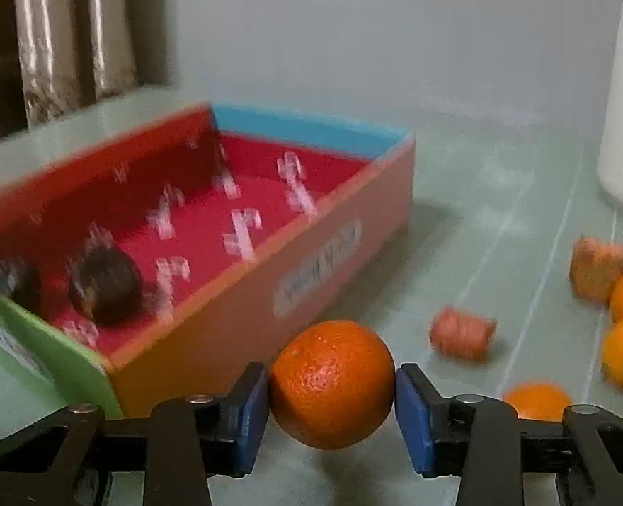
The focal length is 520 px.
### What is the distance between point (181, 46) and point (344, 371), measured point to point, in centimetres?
70.2 cm.

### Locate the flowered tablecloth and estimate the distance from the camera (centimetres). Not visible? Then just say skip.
skip

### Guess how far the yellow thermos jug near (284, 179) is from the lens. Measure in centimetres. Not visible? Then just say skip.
skip

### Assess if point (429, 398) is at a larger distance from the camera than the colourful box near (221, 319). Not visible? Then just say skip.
No.

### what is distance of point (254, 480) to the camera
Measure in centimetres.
17.2 cm.

